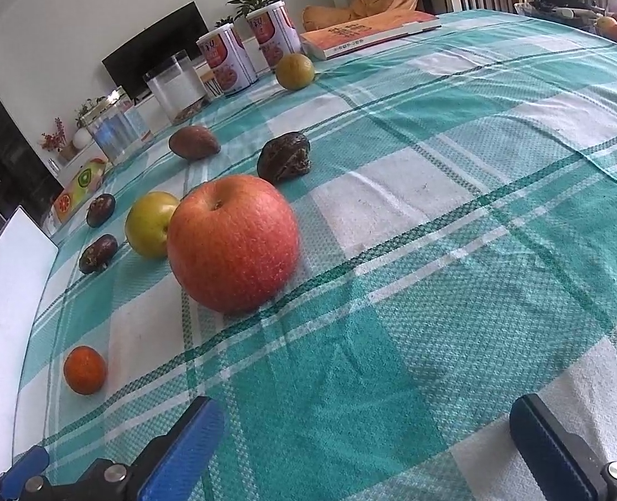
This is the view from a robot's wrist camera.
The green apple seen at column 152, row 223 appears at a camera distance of 22.4 centimeters.
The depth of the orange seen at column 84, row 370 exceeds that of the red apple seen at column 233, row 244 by 3.1 centimeters.
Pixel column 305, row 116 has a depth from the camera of 32.0 centimeters.
